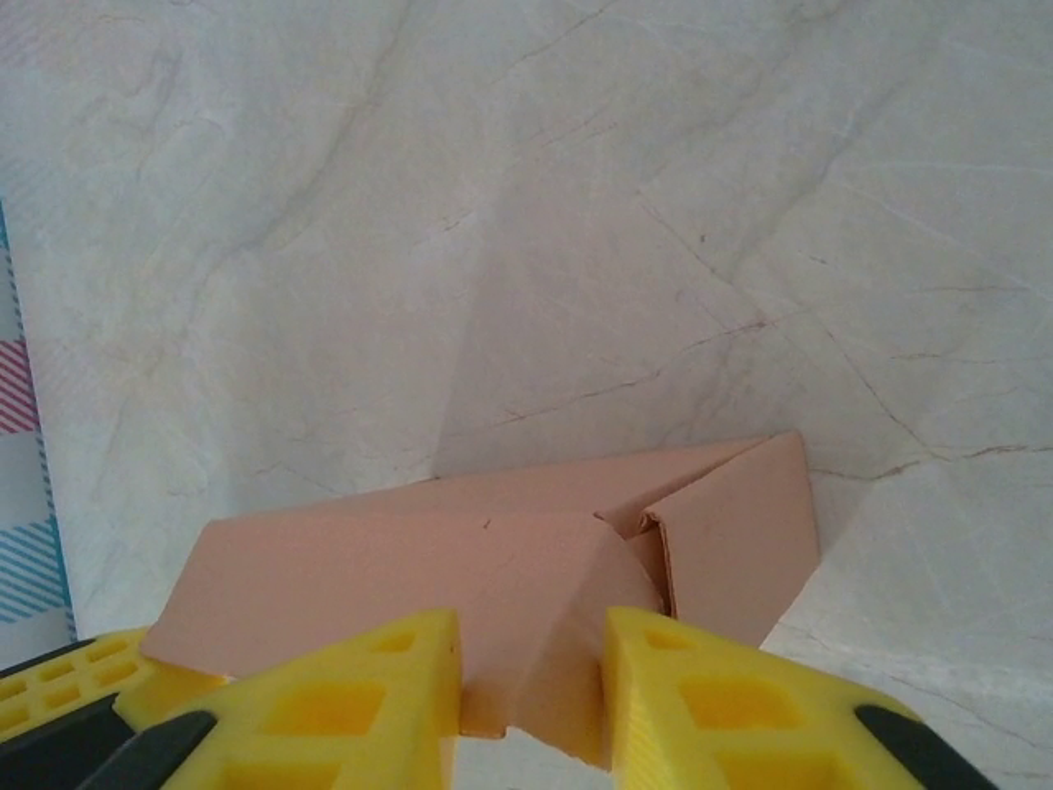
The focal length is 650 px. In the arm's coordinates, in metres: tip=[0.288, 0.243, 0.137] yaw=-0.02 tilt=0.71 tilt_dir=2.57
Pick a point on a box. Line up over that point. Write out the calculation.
Box: pixel (379, 568)
Going straight down, the gripper lands at: (542, 632)
Error right in the picture ≈ -0.053 m
Error up in the picture ≈ -0.007 m (as if seen from straight overhead; perspective puts the point's pixel above the landing spot)
Picture right, in the arm's axes = (cos(yaw), sin(yaw)) = (cos(-0.02), sin(-0.02)) = (1.000, -0.020)
Picture up, in the arm's axes = (-sin(yaw), cos(yaw)) = (0.020, 1.000)
Move = error right · picture right + error up · picture up = -0.053 · (1.000, -0.020) + (-0.007) · (0.020, 1.000) = (-0.053, -0.006) m
New position = tip + move = (0.288, 0.243) + (-0.053, -0.006) = (0.235, 0.237) m
Length of the move = √((-0.053)² + (-0.006)²) = 0.053 m
Lined up before the move (within 0.02 m)? 0.053 ≥ 0.02, so no
